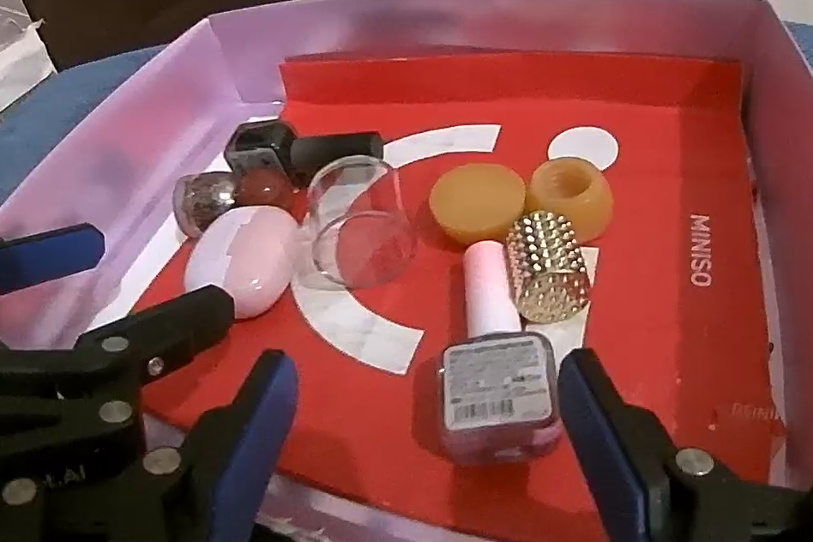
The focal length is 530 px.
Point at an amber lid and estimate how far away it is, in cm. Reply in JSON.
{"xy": [475, 199], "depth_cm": 20.6}
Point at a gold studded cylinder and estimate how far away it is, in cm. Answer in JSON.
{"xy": [548, 263], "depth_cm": 16.9}
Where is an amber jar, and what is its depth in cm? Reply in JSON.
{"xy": [569, 190], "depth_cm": 20.3}
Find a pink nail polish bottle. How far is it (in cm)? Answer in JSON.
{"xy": [496, 375], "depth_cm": 14.5}
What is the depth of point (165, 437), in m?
0.165
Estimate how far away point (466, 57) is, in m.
0.259
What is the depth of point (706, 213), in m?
0.191
